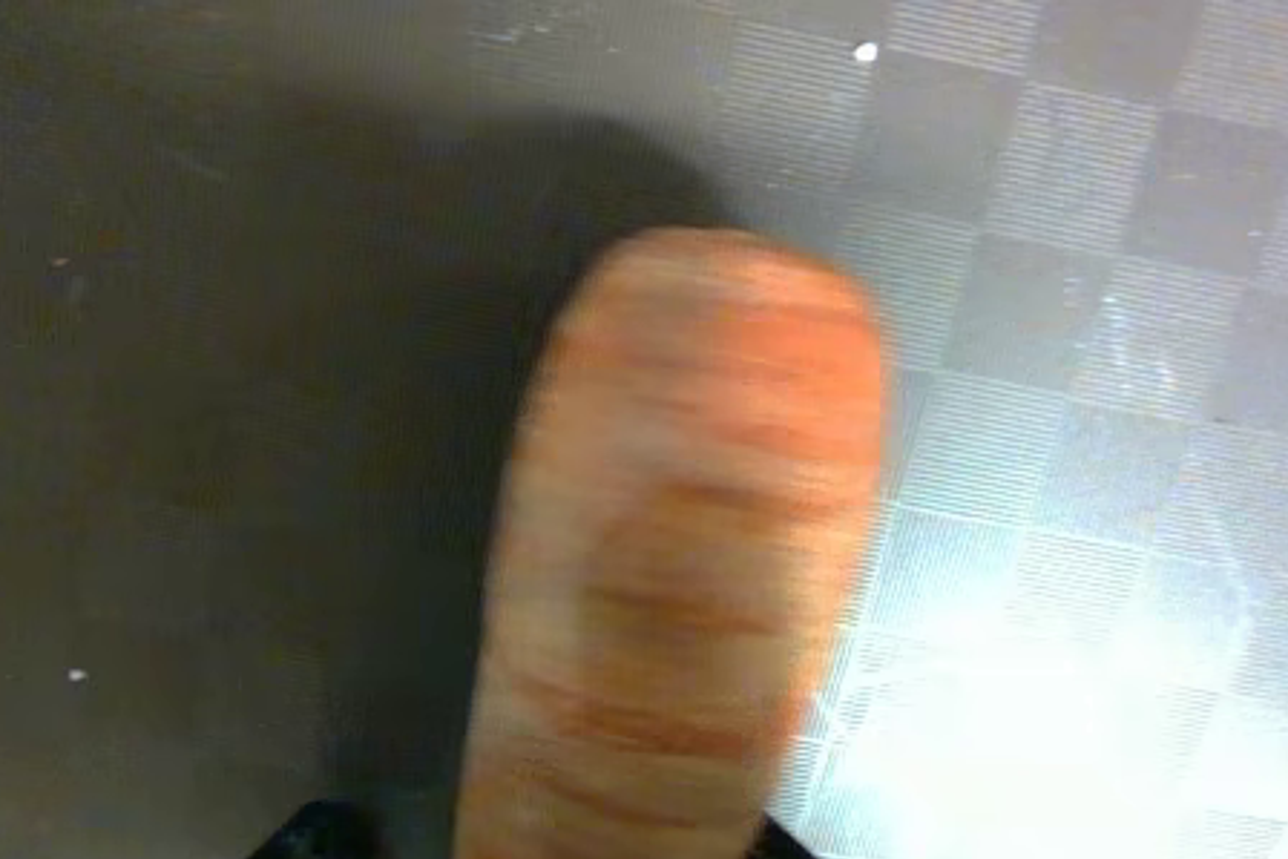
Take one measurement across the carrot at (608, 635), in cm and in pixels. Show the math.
Actual size: about 2.5 cm
Edges: (486, 613), (817, 675)
Size in pixels = sqrt((817 - 486)^2 + (675 - 613)^2) = 337 px
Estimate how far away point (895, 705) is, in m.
0.091
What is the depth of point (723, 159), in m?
0.079
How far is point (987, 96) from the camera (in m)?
0.077
